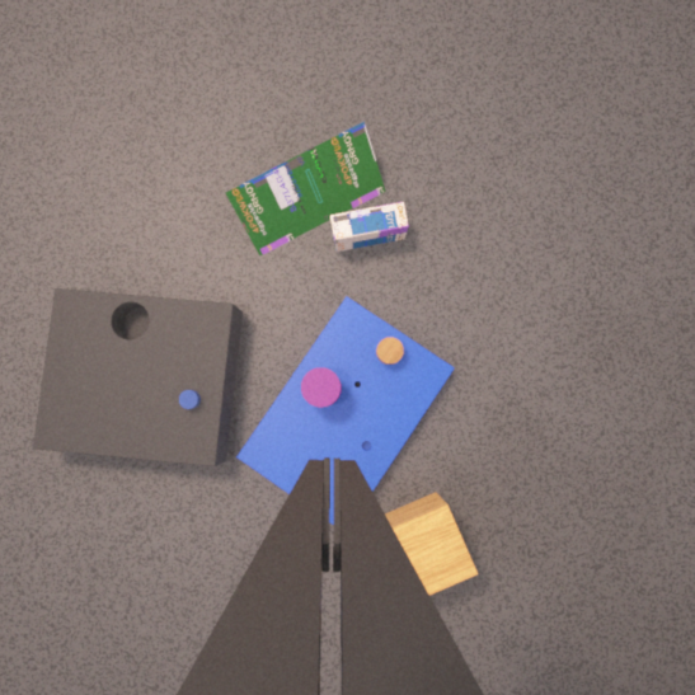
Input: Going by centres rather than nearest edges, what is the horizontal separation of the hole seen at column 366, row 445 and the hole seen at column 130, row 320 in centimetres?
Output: 20.8
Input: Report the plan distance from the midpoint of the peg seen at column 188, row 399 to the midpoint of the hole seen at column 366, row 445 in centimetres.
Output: 13.9
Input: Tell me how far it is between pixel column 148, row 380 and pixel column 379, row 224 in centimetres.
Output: 21.6
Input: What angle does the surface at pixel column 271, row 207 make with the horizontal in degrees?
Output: 48
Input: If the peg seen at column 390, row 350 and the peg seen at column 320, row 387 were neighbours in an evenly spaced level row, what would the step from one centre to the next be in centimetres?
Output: 6.1
